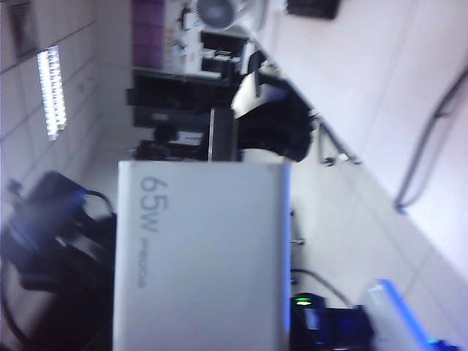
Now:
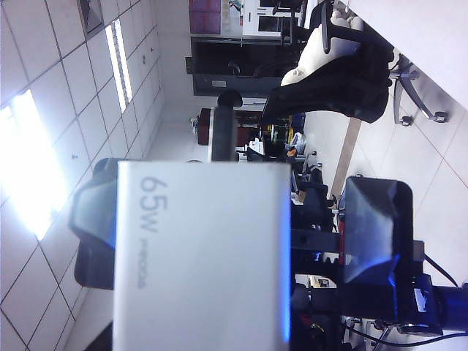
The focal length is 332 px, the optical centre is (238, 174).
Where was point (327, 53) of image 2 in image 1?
[258, 96]
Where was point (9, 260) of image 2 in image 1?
out of view
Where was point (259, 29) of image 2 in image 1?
[202, 69]
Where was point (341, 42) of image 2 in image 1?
[271, 88]
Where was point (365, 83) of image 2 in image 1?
[292, 126]
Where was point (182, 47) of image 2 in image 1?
[123, 79]
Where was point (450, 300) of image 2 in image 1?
[343, 320]
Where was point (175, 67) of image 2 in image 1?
[114, 98]
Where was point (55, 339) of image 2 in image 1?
out of view
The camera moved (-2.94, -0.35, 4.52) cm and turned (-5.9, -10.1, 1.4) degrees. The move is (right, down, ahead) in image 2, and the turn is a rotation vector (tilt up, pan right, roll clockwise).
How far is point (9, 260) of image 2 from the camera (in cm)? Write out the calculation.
In image 1: out of view, so can't triangulate
Depth by eye ≈ 237.7 cm
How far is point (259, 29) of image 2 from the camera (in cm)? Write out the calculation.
In image 1: (202, 69)
Lens distortion: small
Without the rotation = (202, 69) rotated by (5.9, 10.1, -1.4) degrees = (257, 31)
Disparity in x = 257 - 259 = -2 px, too small to triangulate
Depth by eye ≈ 450.4 cm
